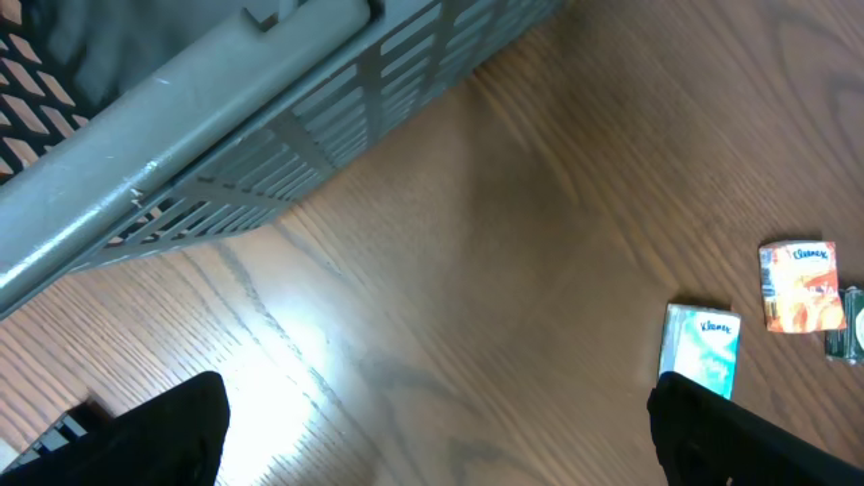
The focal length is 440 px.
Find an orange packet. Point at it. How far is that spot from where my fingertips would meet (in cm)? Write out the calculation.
Where the fingertips would meet: pixel (431, 399), depth ~ 9.5 cm
Orange packet: pixel (799, 262), depth ~ 35.5 cm
Forward = object depth - fingertip depth = 35.5 - 9.5 = 26.0 cm
Right of the fingertips ~ 29.9 cm
Down from the fingertips ~ -1.9 cm
Straight-line distance = sqrt(forward**2 + right**2 + down**2) = sqrt(26.0**2 + 29.9**2 + (-1.9)**2) = 39.7 cm
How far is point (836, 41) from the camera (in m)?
0.395
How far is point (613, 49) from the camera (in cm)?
37.5
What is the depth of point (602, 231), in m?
0.370
